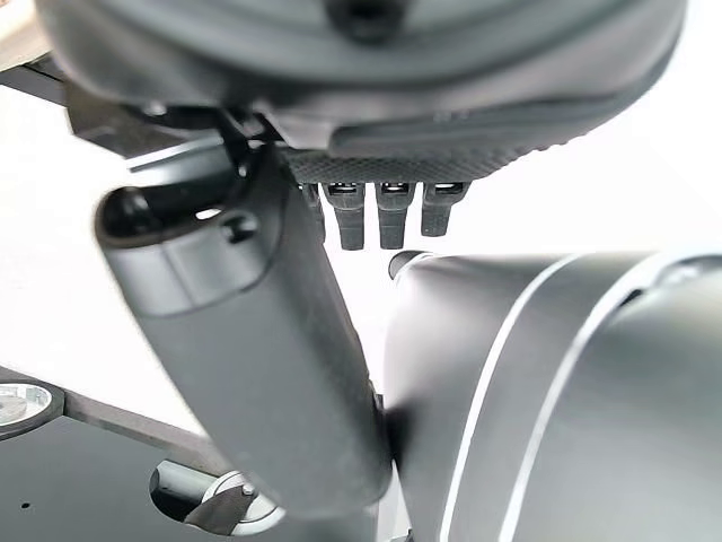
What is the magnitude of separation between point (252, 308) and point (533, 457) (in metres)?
0.07

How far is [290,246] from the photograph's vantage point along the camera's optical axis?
7.2 centimetres

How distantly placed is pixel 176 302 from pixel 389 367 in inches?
3.04

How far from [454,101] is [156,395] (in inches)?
29.48

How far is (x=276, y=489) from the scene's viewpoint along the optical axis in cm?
10.1

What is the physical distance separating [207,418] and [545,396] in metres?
0.08

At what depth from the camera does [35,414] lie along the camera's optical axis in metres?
0.62

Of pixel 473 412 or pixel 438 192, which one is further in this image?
pixel 438 192

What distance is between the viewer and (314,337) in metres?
0.08

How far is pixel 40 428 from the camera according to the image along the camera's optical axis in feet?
1.94

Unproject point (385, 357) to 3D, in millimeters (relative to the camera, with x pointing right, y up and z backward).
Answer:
(10, -28, -123)

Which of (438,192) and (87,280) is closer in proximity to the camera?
(438,192)

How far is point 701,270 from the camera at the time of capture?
0.07 meters

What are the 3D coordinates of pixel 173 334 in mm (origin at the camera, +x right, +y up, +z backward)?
(-38, -11, -70)

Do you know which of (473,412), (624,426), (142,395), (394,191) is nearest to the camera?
(624,426)

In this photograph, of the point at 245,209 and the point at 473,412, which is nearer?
the point at 245,209

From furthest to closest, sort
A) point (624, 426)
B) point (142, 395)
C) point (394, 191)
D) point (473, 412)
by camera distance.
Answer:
point (142, 395), point (394, 191), point (473, 412), point (624, 426)

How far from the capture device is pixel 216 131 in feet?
0.20

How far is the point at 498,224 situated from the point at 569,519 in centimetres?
51.0

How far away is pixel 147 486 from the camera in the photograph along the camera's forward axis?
1.746 feet

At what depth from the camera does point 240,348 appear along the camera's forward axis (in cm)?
7.5

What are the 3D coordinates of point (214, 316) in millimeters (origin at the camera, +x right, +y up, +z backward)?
(-29, -7, -69)

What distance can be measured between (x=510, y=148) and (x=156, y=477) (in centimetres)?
69.1
